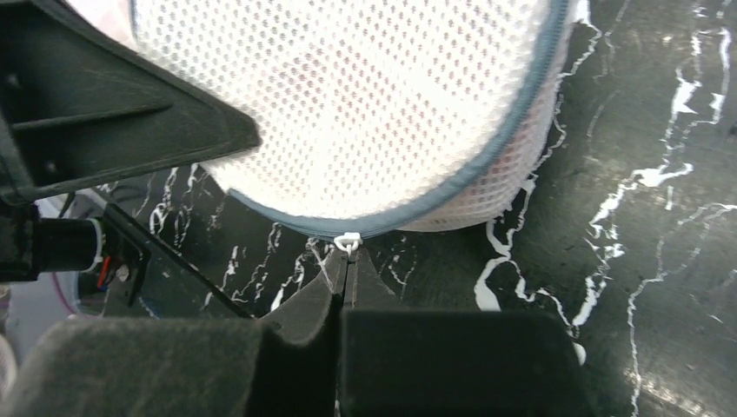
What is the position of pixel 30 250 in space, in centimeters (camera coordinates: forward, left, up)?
(37.7, 34.2, -3.9)

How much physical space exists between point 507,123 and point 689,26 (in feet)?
0.455

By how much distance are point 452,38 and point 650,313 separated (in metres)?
0.160

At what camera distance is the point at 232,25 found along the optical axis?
5.89 inches

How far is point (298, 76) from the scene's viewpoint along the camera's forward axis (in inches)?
5.82

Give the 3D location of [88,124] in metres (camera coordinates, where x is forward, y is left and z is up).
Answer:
(0.138, 0.104, 0.033)

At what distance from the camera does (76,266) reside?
0.429 metres

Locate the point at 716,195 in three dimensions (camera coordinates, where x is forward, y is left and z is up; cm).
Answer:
(16.8, -15.7, 0.7)

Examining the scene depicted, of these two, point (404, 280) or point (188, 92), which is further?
point (404, 280)

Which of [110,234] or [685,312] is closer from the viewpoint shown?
[685,312]

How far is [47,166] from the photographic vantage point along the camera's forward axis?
0.436 ft

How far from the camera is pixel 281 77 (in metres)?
0.150

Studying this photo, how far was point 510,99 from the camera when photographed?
0.116 m

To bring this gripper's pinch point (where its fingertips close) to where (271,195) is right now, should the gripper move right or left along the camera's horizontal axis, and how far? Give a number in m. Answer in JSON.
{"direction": "left", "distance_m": 0.032}

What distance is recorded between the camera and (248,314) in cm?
32.2

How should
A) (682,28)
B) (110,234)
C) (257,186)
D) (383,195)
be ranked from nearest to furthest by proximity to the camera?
(383,195) → (257,186) → (682,28) → (110,234)

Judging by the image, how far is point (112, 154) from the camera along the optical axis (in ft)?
0.468

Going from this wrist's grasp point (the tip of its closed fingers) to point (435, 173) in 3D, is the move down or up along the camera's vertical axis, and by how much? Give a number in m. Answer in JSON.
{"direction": "up", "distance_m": 0.031}

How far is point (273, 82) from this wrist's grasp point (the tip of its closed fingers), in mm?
76

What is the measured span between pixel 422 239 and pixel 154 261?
31.8cm

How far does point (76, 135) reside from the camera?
13.8cm

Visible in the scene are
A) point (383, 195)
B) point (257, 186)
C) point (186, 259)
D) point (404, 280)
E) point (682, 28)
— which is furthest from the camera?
point (186, 259)

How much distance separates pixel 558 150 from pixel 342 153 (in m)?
0.128

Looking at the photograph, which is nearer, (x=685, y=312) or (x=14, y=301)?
(x=685, y=312)

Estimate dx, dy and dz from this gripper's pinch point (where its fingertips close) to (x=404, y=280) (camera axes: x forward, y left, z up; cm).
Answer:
(9.7, -3.1, -2.7)

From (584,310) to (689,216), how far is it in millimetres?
64

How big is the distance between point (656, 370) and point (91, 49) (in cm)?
27.3
